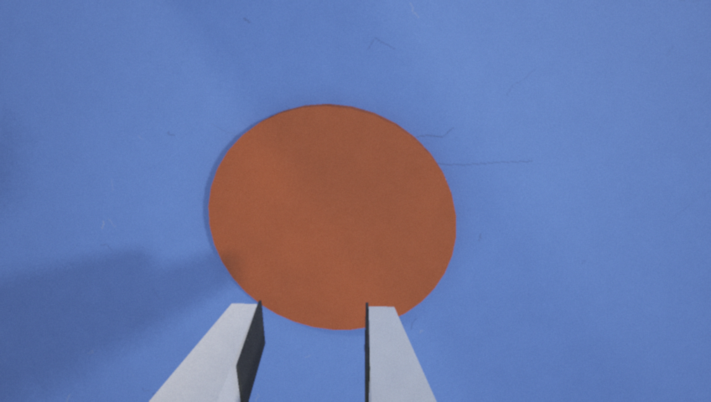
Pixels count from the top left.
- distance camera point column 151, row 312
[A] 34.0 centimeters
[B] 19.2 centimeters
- [B]
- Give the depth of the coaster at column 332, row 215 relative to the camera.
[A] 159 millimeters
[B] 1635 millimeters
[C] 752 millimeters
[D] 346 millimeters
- [A]
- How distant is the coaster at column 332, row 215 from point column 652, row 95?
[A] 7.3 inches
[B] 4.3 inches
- [B]
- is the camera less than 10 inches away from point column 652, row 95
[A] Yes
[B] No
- [A]
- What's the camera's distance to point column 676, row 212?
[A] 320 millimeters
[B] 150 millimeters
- [B]
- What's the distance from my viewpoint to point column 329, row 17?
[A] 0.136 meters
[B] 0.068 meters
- [A]
